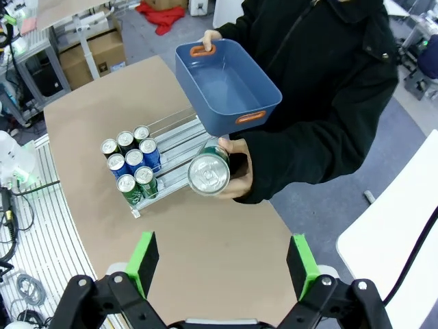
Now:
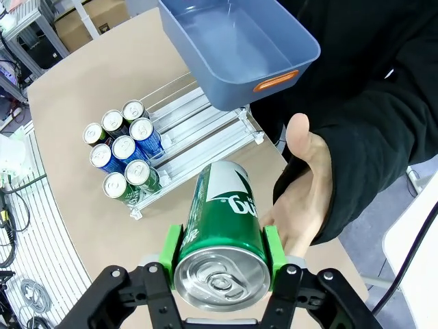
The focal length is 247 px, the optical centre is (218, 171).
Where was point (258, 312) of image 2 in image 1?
[231, 295]
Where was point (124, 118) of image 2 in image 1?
[134, 138]
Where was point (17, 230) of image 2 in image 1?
[19, 229]
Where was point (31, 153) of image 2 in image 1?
[40, 164]
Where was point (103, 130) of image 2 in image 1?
[117, 145]
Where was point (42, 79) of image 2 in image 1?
[58, 102]
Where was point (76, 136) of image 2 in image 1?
[89, 151]
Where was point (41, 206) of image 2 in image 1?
[46, 210]
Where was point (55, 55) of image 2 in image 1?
[56, 84]
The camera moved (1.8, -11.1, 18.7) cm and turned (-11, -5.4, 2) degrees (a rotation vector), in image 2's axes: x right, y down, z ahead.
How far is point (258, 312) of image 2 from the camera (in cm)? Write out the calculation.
Same point in image 1: (231, 295)
Lens distortion: too large to triangulate
Estimated depth ≈ 52.2 cm
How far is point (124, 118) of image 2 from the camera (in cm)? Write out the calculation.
Same point in image 1: (134, 138)
Lens distortion: too large to triangulate
Estimated depth ≈ 52.5 cm
